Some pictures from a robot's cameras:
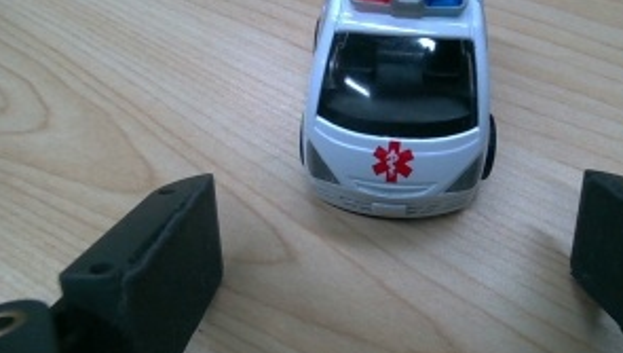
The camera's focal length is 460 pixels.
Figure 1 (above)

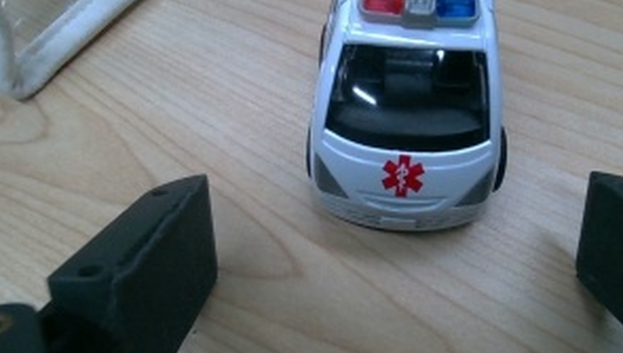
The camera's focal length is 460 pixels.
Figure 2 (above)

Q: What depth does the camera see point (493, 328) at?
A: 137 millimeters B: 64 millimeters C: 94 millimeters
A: C
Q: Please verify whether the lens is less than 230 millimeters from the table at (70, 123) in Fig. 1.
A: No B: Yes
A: B
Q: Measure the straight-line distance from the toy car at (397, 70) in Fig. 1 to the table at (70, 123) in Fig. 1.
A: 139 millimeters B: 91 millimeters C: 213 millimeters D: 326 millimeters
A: B
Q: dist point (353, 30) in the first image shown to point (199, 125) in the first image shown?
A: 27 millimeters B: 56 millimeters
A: B
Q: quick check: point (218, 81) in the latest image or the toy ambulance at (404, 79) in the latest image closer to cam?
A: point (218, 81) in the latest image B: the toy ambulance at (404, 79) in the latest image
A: B
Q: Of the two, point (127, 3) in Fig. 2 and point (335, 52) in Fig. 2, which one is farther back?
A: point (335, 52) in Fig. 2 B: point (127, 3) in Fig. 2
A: B
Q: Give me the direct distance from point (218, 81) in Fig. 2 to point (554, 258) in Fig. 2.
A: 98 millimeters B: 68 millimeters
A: A
